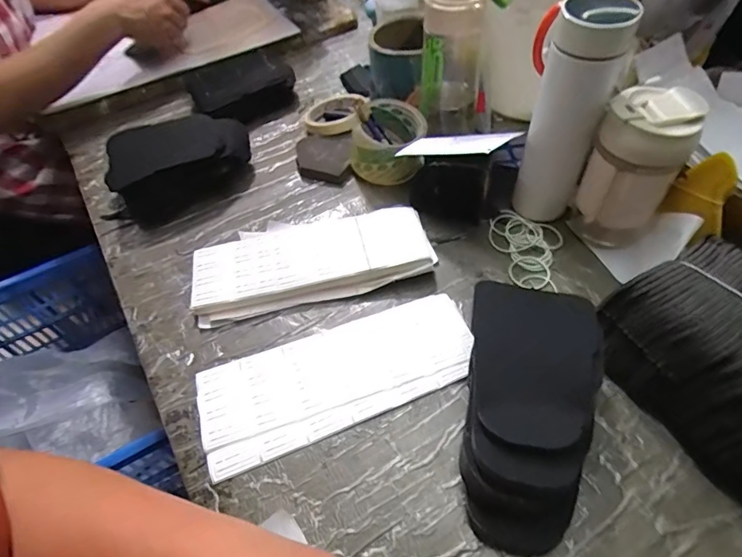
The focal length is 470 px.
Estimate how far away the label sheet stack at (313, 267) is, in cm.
52.4
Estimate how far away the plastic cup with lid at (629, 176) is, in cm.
47.2
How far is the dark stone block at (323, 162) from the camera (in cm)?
63.5
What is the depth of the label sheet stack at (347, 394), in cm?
44.8
